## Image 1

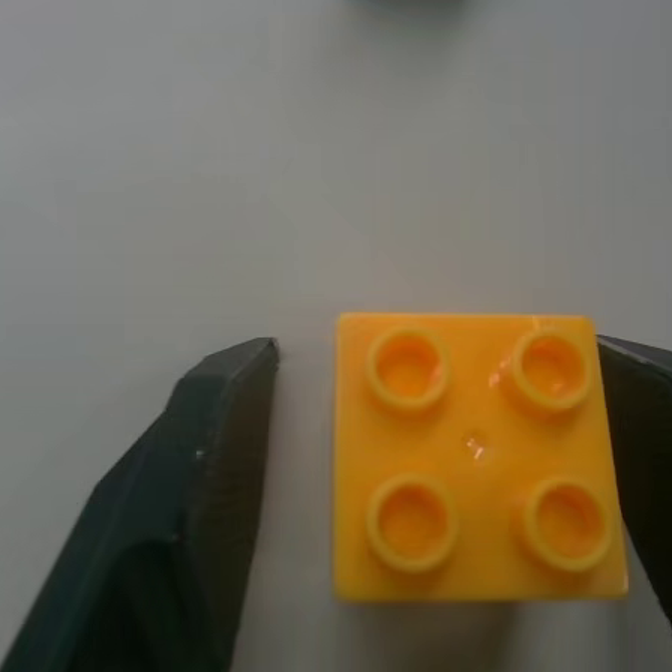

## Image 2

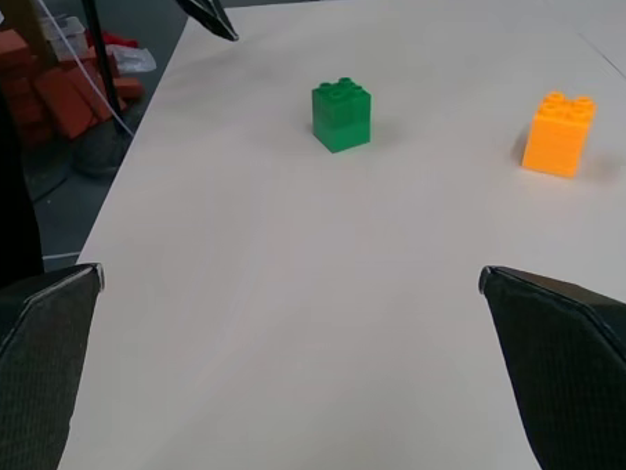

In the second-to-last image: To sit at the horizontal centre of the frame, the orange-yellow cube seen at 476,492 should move left.
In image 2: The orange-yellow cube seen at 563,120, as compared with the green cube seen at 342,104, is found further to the right in the image.
